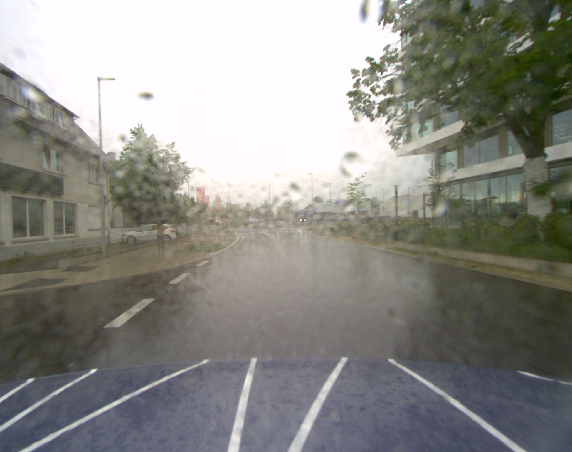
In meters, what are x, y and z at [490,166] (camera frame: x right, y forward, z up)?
(18.80, 27.47, 5.59)

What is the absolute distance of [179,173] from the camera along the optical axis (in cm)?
2822

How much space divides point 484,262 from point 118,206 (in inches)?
1174

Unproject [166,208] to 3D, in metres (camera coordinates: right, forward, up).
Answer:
(-12.02, 25.26, 1.71)

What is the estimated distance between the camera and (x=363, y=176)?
30409mm

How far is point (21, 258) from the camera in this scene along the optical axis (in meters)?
10.9

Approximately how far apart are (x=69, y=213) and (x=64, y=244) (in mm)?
4761

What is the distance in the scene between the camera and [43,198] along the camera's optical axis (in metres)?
12.4

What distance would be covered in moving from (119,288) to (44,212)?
1001 centimetres

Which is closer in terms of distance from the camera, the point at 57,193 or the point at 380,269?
the point at 380,269

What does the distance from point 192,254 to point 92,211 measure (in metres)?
8.41

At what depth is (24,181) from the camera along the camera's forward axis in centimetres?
1096

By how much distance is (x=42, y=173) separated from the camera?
1236 centimetres

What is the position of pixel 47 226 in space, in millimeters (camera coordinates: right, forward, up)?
(-12574, 12623, -38)

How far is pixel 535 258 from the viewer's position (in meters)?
7.98

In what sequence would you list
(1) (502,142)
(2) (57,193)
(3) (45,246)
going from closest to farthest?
1. (3) (45,246)
2. (2) (57,193)
3. (1) (502,142)

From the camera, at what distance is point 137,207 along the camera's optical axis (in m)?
25.6

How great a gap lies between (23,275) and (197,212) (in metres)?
30.3

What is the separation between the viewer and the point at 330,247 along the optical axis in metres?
16.3

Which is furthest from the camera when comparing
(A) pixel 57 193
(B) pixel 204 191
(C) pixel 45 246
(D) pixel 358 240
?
(B) pixel 204 191

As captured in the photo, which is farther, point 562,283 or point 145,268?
point 145,268

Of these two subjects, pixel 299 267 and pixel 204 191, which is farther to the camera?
pixel 204 191

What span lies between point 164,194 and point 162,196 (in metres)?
0.60
